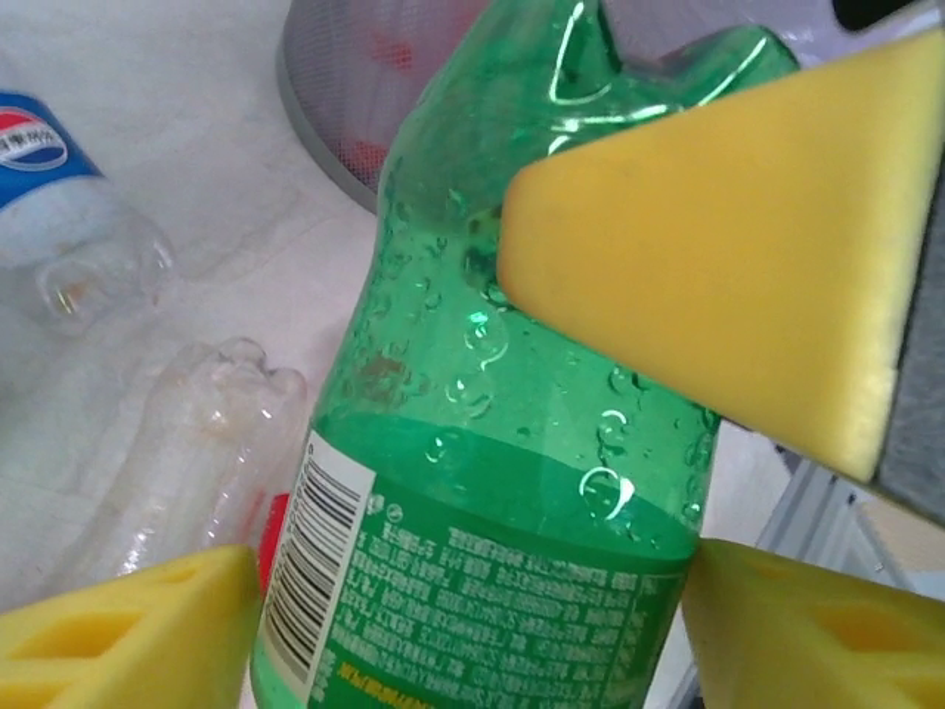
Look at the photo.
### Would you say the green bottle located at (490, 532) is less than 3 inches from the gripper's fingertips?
Yes.

